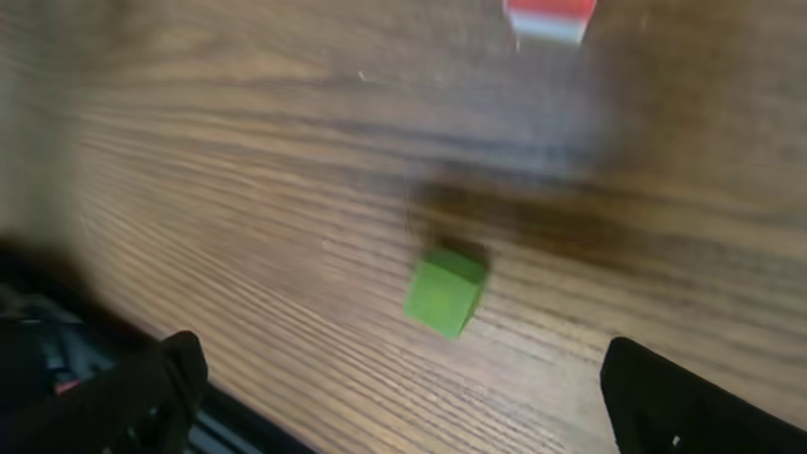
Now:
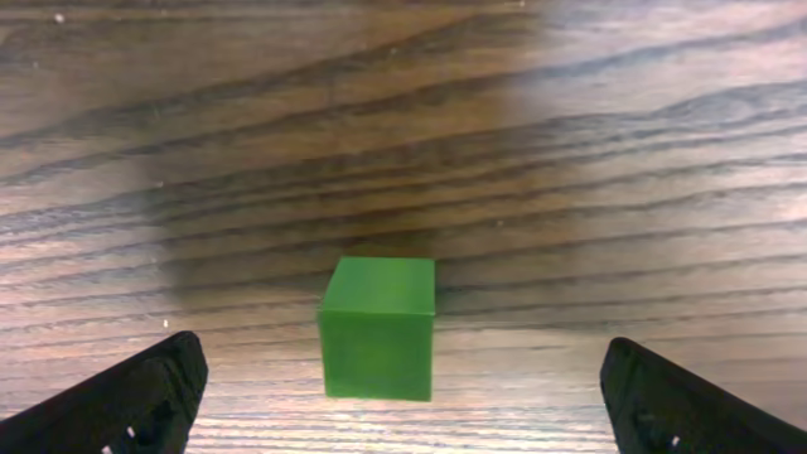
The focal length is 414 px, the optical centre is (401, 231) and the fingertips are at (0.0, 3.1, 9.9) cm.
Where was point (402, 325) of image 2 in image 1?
[457, 287]
